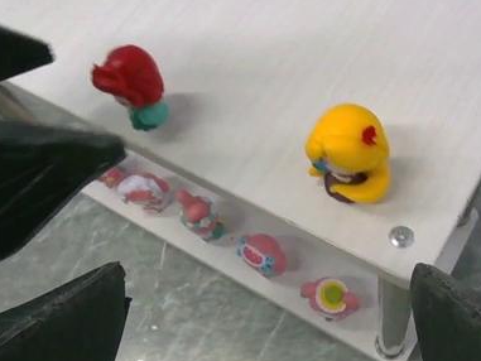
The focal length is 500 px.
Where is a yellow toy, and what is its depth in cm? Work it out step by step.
Pixel: (346, 144)
Endpoints: (306, 153), (389, 153)
Size in the image = 389 - 306 = 83 px
Real size: about 3.9 cm
Depth = focal length * real size / size in the image = 500 * 3.9 / 83 = 23.5 cm
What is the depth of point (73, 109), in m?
0.32
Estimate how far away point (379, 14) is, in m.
0.32
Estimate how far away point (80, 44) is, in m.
0.35
